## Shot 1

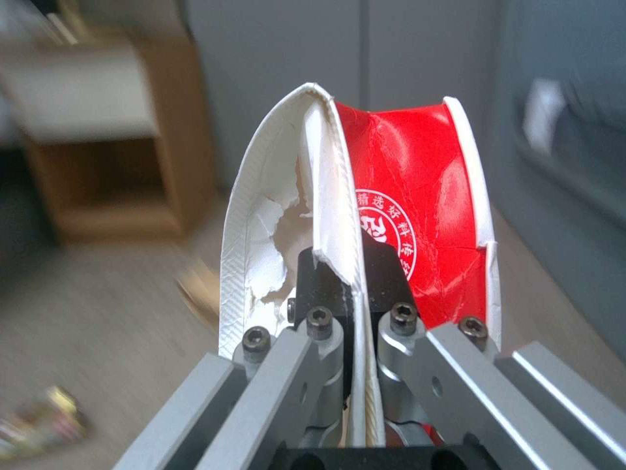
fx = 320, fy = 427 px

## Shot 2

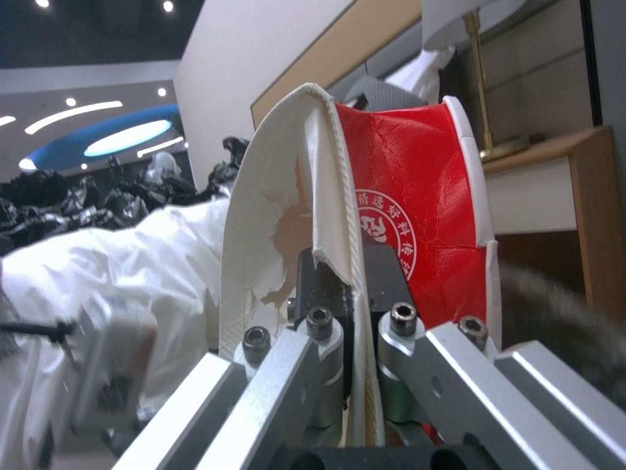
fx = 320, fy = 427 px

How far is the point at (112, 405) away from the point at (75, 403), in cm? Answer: 5.5
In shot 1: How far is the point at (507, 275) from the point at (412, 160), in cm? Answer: 62.5
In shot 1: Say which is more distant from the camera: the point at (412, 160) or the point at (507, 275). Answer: point at (507, 275)
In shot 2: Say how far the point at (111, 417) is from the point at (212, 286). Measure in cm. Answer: 21.8
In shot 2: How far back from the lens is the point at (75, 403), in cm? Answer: 45.2
